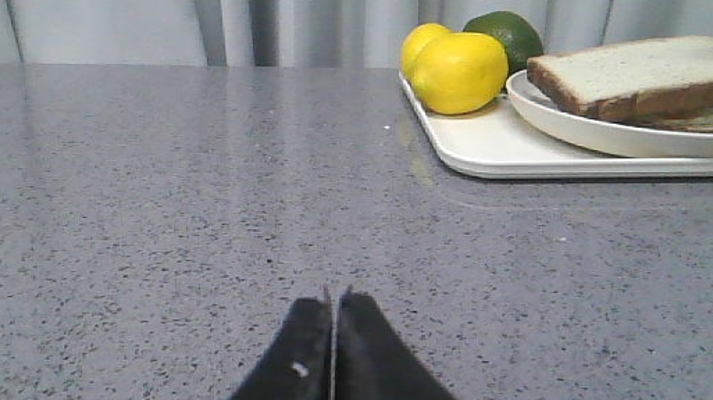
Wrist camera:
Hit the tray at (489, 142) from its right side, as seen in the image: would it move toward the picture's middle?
yes
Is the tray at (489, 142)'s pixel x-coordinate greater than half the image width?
yes
